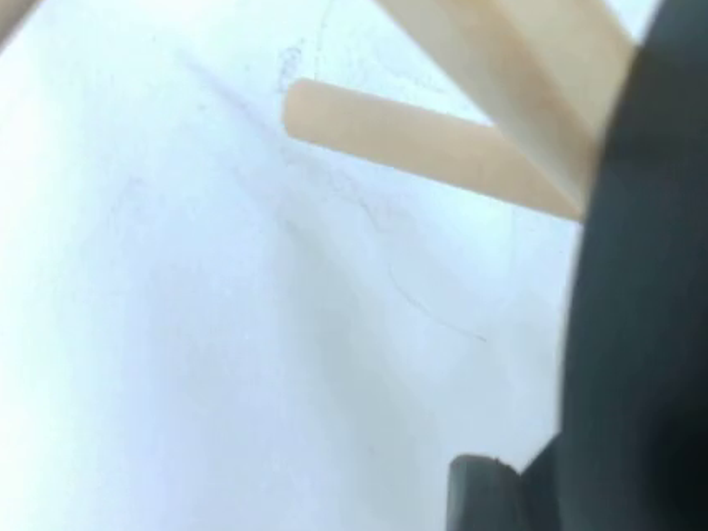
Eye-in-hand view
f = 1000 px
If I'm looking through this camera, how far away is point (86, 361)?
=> about 289 mm
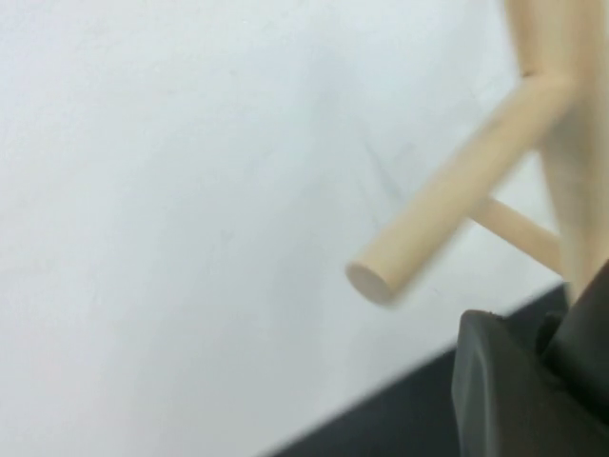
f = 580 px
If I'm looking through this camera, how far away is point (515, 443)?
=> about 73 mm
